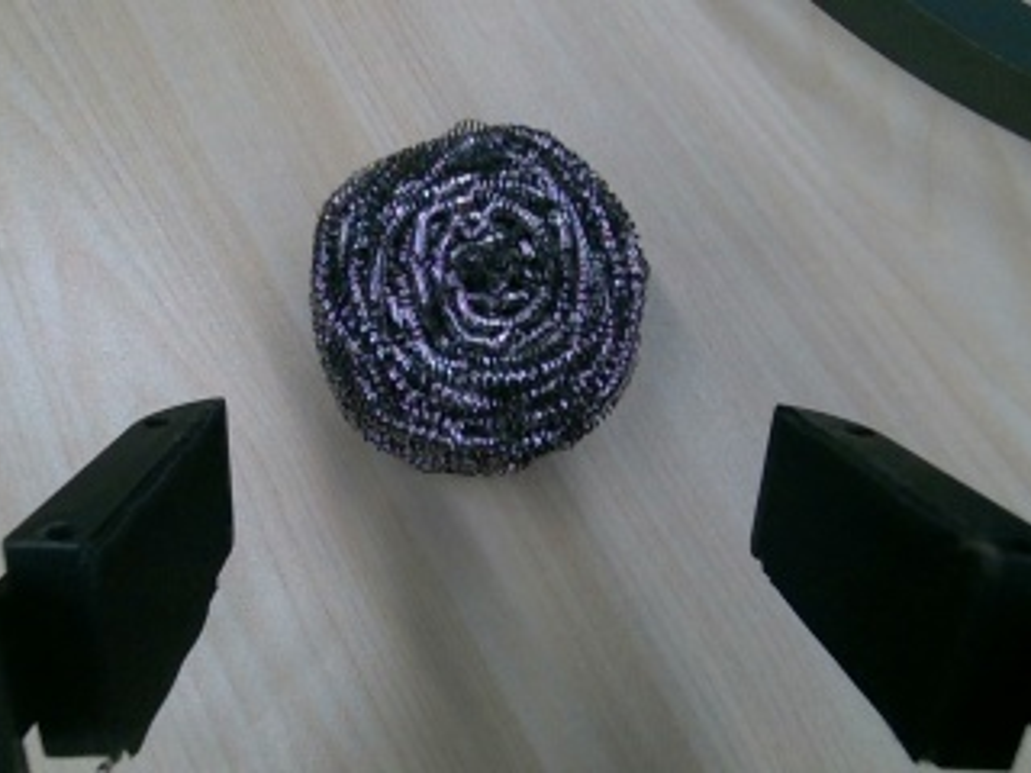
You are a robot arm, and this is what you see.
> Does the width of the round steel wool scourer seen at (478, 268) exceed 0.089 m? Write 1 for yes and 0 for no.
0
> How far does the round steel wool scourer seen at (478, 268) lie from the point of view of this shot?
It's roughly 109 mm from the lens.
